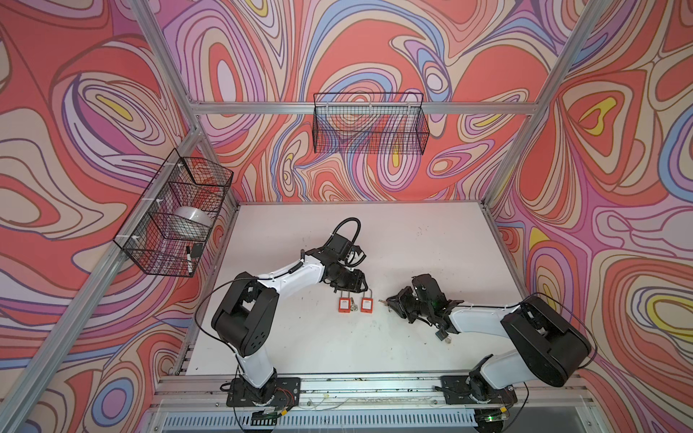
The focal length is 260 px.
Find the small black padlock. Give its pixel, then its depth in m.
(441, 334), 0.850 m
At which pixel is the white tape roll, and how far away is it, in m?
(195, 223), 0.716 m
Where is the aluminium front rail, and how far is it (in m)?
(193, 393), 0.753 m
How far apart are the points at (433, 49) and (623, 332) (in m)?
0.930
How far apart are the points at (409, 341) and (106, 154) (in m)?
0.949
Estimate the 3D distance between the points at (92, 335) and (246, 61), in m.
0.835
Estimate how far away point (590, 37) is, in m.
0.756
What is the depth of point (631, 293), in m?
0.629
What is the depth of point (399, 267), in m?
1.012
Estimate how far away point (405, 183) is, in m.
1.213
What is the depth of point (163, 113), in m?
0.808
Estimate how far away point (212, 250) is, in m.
1.078
